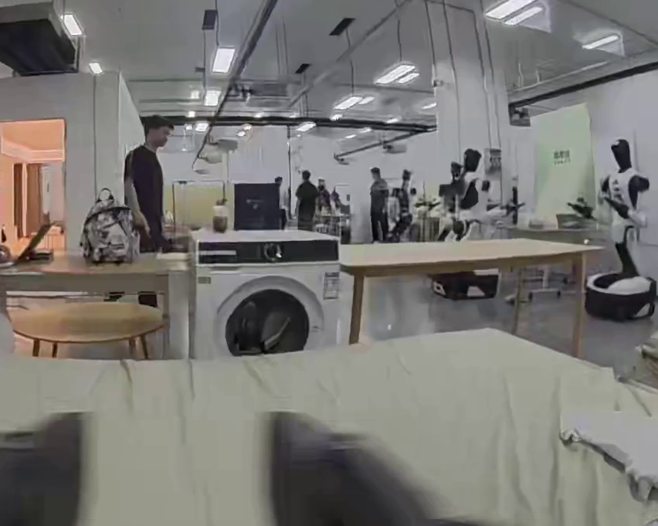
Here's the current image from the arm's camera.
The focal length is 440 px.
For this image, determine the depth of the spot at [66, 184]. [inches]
roughly 220.3 inches

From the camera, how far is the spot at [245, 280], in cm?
roughly 170.4 centimetres

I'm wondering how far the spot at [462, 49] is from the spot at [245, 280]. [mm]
roughly 6856 millimetres

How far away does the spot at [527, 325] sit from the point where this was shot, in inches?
roughly 147.5 inches

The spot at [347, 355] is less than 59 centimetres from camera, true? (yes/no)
no

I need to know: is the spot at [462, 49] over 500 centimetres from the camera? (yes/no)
yes

